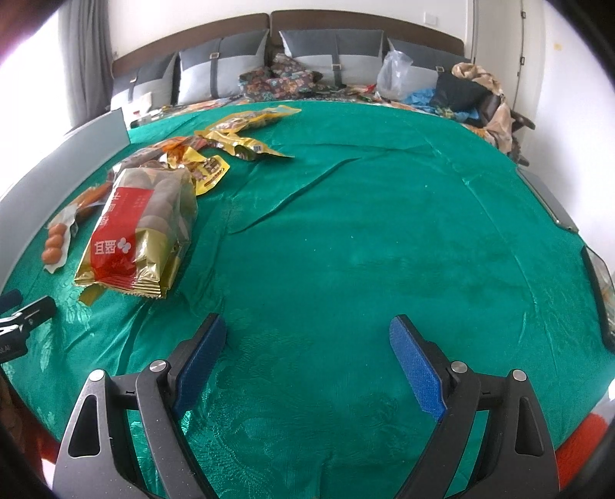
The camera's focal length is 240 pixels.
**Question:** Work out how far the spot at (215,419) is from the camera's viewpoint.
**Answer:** ~0.080 metres.

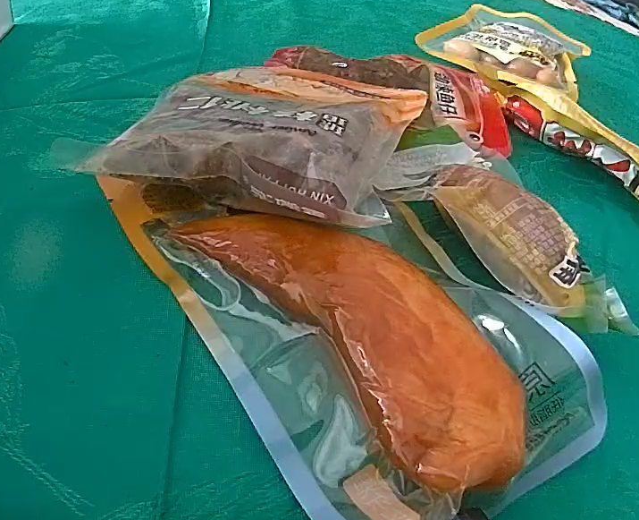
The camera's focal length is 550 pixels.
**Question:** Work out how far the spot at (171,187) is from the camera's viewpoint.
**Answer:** ~0.169 metres.

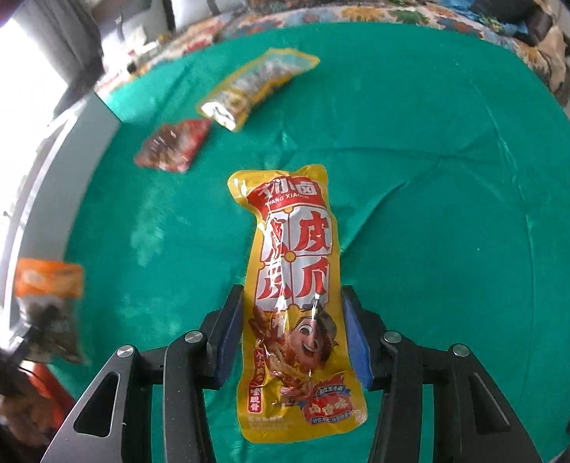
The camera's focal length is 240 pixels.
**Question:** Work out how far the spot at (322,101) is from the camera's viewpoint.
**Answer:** ~0.232 metres.

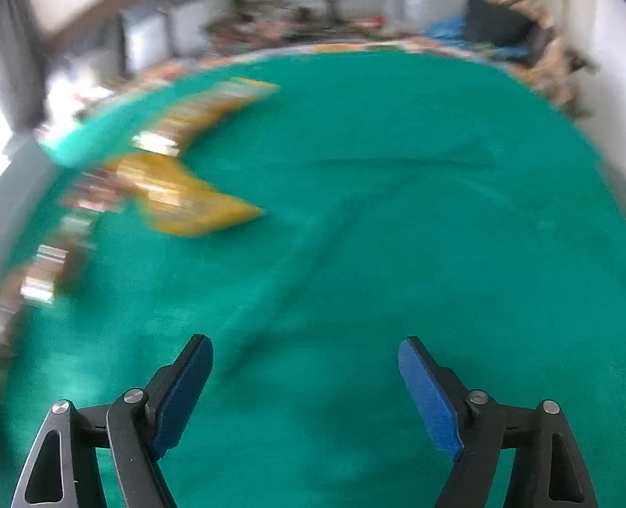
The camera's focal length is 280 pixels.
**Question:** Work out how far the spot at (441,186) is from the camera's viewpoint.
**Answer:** ~0.180 metres.

